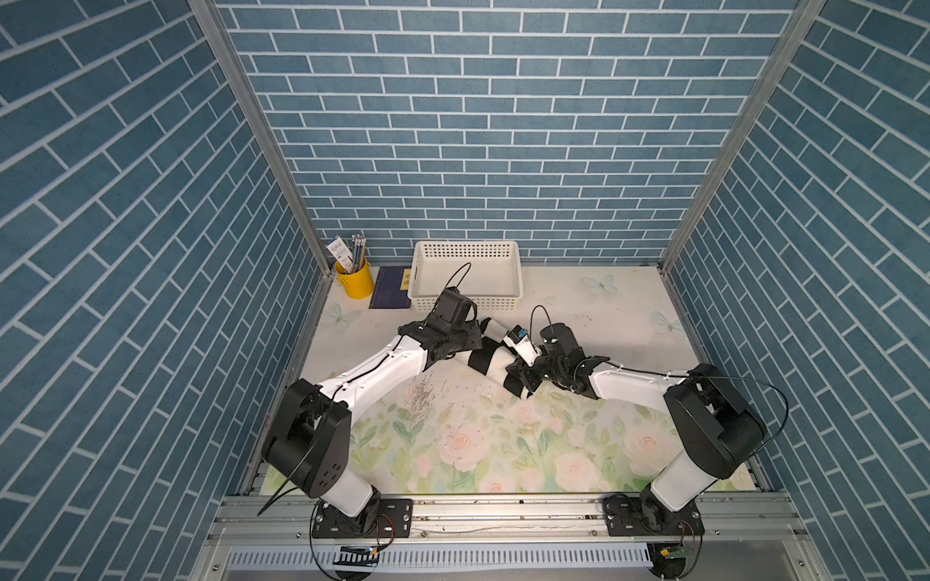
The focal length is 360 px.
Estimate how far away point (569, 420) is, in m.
0.892
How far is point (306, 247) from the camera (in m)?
1.156
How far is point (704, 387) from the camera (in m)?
0.528
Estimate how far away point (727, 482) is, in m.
0.802
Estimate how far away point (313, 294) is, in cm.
120.0
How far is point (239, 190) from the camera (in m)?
0.824
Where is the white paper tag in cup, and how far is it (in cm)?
(338, 248), 105.4 cm
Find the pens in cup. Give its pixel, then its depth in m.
(359, 241), 1.047 m
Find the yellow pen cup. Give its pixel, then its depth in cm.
(358, 283), 107.9 cm
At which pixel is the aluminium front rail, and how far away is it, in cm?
(236, 521), 76.1 cm
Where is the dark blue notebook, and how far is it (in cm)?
(387, 293), 113.8 cm
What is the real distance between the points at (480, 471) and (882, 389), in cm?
75.1
